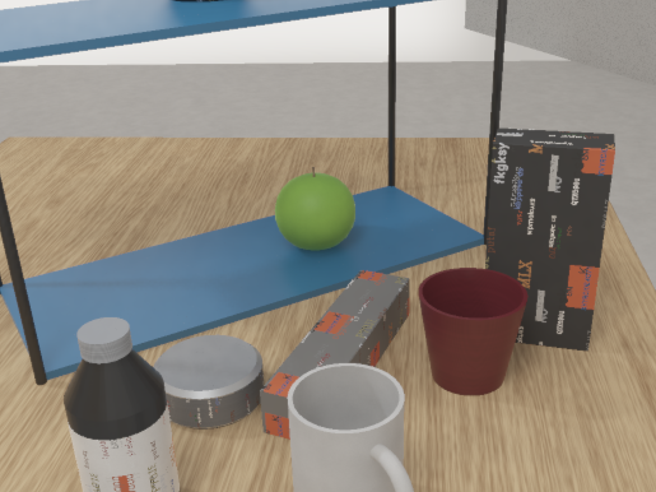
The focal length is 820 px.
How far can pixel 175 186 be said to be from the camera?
105.8 centimetres

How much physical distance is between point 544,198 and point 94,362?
1.193ft

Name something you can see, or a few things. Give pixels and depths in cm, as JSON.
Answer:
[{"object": "cup", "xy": [469, 342], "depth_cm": 60.5}, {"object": "box", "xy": [550, 227], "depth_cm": 64.9}, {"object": "bottle", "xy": [121, 437], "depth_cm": 47.3}, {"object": "can", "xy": [210, 381], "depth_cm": 60.4}]

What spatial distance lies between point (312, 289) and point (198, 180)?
1.168 ft

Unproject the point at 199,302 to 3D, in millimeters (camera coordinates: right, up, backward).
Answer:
(-121, -53, -767)

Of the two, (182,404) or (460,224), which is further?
(460,224)

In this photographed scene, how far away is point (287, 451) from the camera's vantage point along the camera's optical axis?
0.584 m

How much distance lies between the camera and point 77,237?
926 millimetres

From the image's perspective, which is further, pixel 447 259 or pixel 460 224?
pixel 460 224

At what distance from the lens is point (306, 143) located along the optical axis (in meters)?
1.196

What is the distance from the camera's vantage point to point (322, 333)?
0.652 meters

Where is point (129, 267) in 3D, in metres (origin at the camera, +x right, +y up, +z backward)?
(-0.204, -0.022, -0.839)

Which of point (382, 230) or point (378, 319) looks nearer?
point (378, 319)

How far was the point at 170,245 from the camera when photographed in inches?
34.73

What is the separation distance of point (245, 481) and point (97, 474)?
11.1 centimetres

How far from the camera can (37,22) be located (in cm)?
66.0

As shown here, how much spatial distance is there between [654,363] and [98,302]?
496 millimetres

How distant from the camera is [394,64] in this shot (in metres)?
0.949
